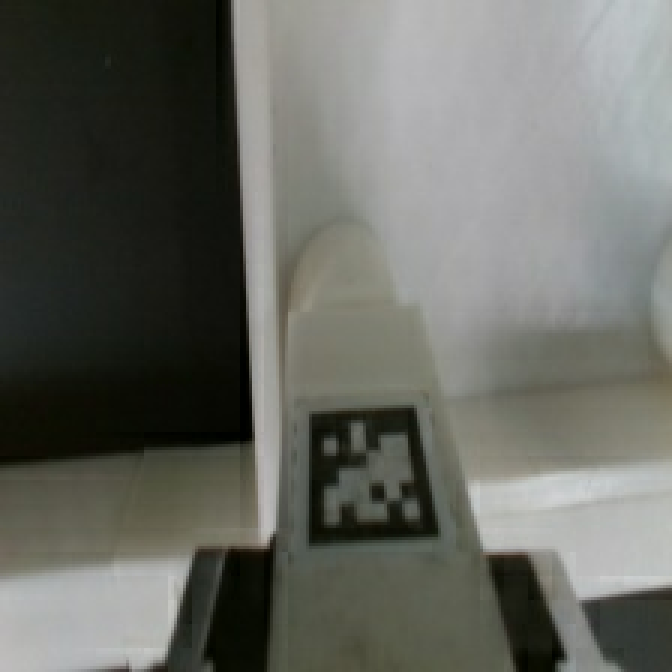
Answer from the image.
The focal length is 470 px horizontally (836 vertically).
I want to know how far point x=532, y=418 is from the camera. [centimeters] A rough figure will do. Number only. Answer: 14
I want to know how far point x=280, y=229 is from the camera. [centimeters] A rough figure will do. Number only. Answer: 13
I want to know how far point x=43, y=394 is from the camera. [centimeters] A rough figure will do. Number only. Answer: 14
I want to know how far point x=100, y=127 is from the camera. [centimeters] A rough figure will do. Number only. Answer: 12
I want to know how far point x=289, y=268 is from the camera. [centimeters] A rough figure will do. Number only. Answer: 13
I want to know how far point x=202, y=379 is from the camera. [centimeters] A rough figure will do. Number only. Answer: 14
